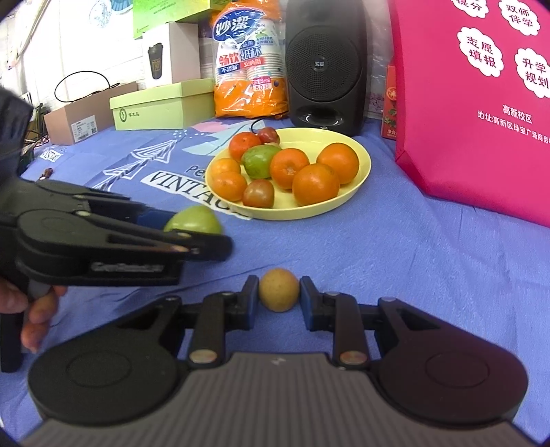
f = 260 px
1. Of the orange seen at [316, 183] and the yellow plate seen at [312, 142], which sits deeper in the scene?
the yellow plate
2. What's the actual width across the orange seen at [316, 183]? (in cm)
4.2 cm
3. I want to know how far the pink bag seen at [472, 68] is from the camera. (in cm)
18.8 cm
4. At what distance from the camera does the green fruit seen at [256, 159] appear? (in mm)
269 mm
